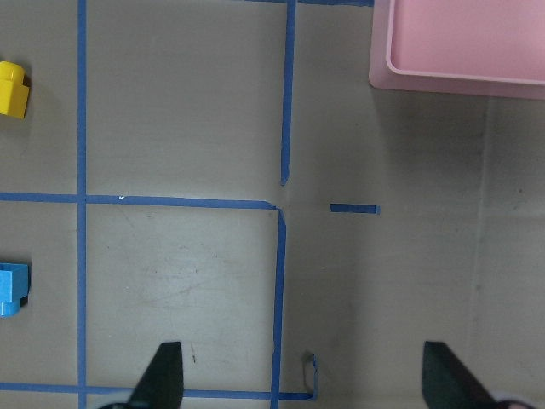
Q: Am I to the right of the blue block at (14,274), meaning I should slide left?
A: Yes
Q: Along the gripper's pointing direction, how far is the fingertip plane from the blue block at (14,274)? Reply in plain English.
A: Approx. 28.5 centimetres.
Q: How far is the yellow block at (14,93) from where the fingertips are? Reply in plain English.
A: The yellow block at (14,93) is 44.5 centimetres away.
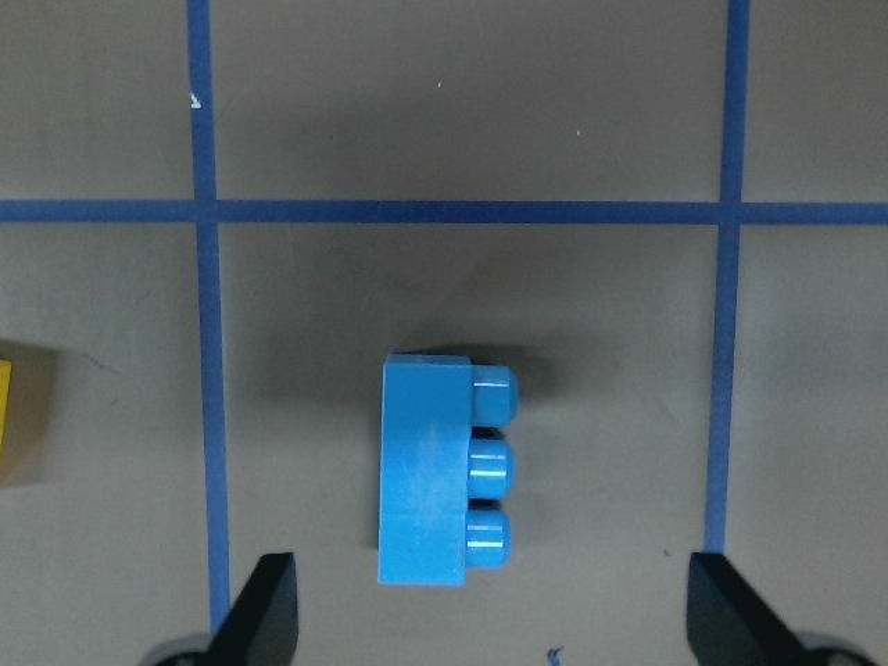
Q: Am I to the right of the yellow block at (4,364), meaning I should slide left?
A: Yes
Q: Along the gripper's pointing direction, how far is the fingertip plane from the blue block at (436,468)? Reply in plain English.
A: Approx. 10.7 centimetres.
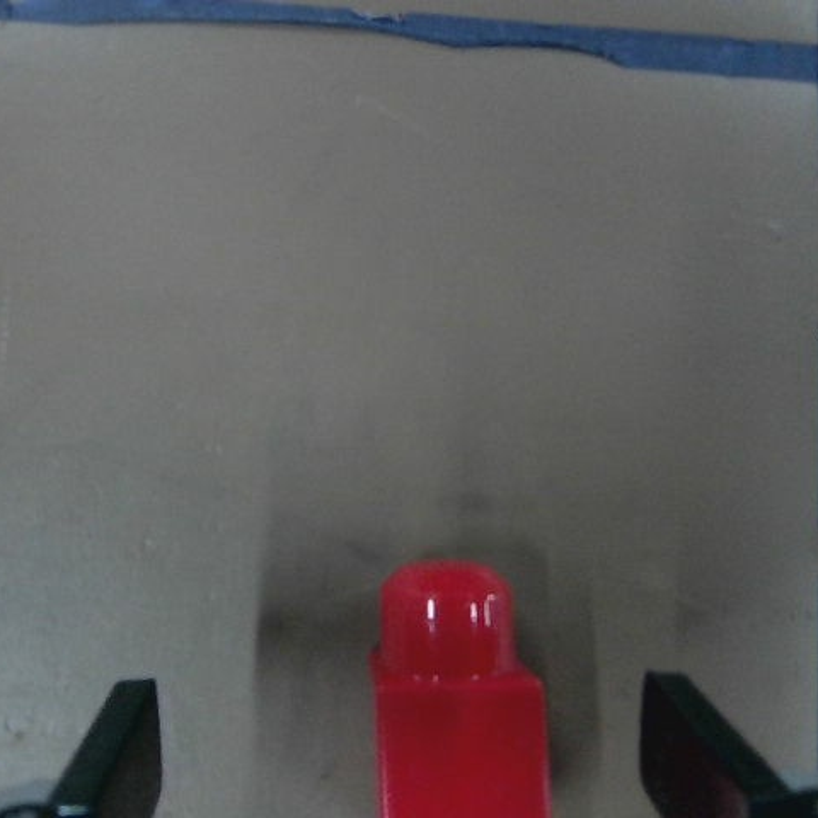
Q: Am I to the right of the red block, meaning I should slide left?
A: No
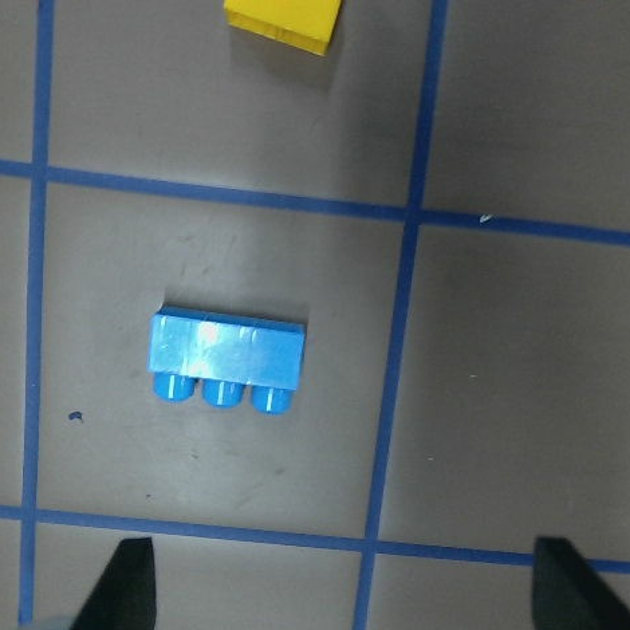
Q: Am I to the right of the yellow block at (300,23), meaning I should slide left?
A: Yes
